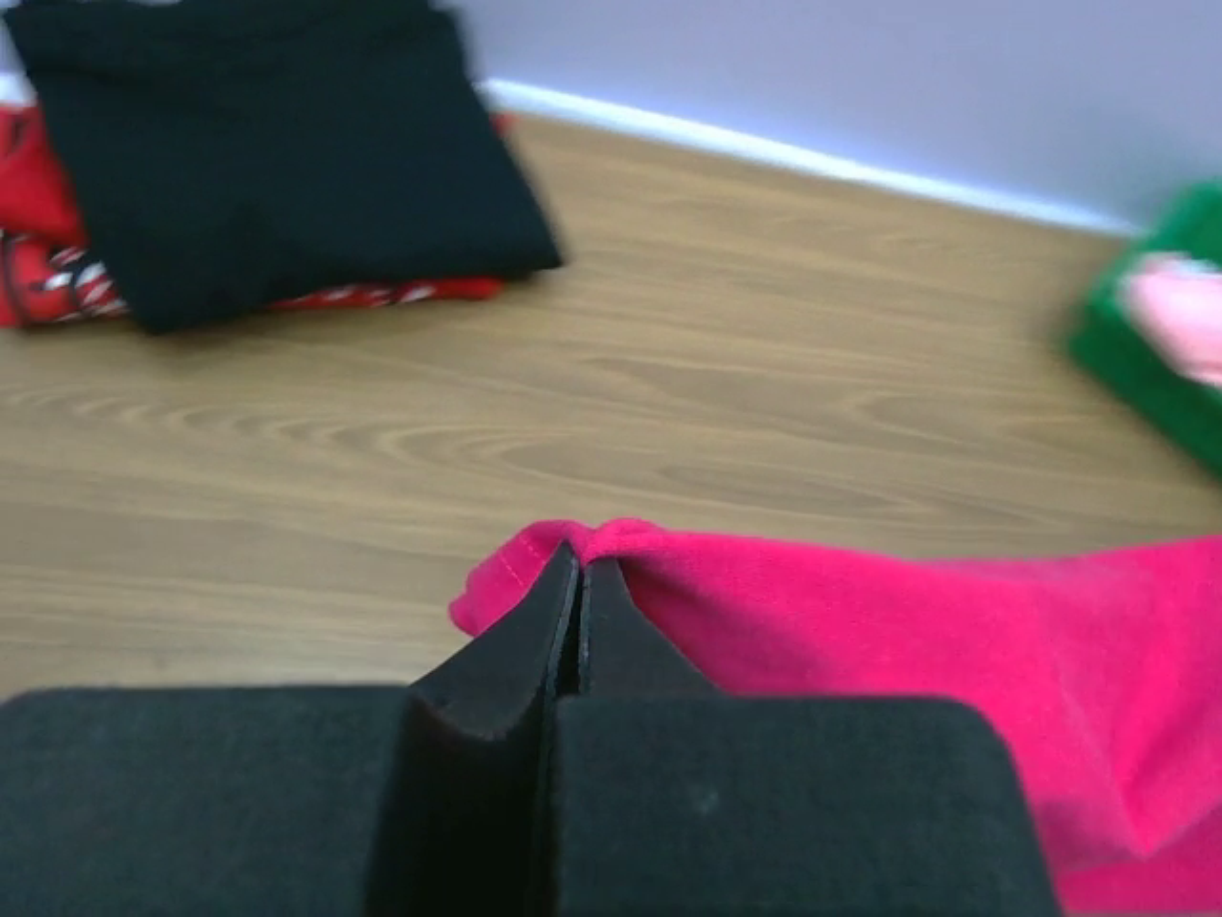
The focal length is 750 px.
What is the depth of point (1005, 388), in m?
0.54
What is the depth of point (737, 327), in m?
0.52
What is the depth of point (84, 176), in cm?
38.1
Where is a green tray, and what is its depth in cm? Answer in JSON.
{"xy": [1104, 344], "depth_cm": 54.4}
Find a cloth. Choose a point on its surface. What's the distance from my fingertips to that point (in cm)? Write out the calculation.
Where the fingertips would meet: pixel (583, 562), depth: about 14.9 cm
Cloth: pixel (260, 151), depth: about 42.5 cm
Ahead = object depth - fingertip depth = 42.5 - 14.9 = 27.6 cm
Right of the fingertips: about -19.8 cm
Down from the fingertips: about -20.0 cm
Distance = sqrt(ahead^2 + right^2 + down^2) = sqrt(27.6^2 + (-19.8)^2 + (-20.0)^2) = 39.4 cm
